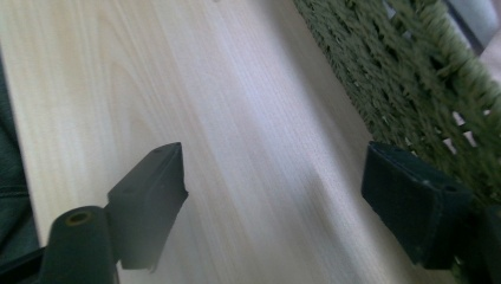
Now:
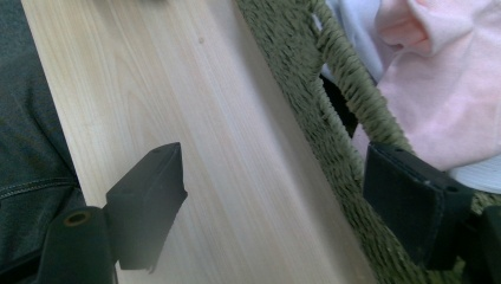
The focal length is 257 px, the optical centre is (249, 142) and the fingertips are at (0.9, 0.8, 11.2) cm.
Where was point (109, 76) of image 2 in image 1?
[87, 41]
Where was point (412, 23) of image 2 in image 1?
out of view
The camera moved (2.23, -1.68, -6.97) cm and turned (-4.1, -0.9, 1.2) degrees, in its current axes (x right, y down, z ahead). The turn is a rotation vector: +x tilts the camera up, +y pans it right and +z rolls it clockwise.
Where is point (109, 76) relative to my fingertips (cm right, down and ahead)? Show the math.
Same point in image 1: (87, 41)
Lens distortion: small
Corrected for the turn = (87, 41) rotated by (4.1, 0.9, -1.2) degrees = (85, 24)
Parallax in y = 24 − 76 = -52 px
Pixels from centre = 24 − 142 = -118 px
Depth = (focal length × move down − pixels from centre × move ahead) / parallax = (257 × (-1.68) − (-118) × (-6.97)) / (-52) = (-431.76 − 822.46) / (-52) = -1254.22 / (-52) = 24.1 cm
Right of the camera = (x − centre x) × depth / focal length = (109 − 249) × 24.1 / 257 = -13.1 cm
Down from the camera = (y − centre y) × depth / focal length = (76 − 142) × 24.1 / 257 = -6.2 cm
From the fingertips = (right, down, depth) − fingertips = (-13.1, -6.2, 24.1) − (0.9, 0.8, 11.2) = (-14.0, -7.0, 12.9) cm
Would the fingertips close on that exact spot? no
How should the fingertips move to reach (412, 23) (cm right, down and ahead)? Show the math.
Same point in image 1: out of view, so can't triangulate
Estimated depth ≈ 15.7 cm
Right of the camera ≈ 10.1 cm
Down from the camera ≈ -7.4 cm
From the fingertips = (right, down, depth) − fingertips = (10.1, -7.4, 15.7) − (0.9, 0.8, 11.2) = (9.2, -8.2, 4.5) cm
Would the fingertips close on that exact spot? no
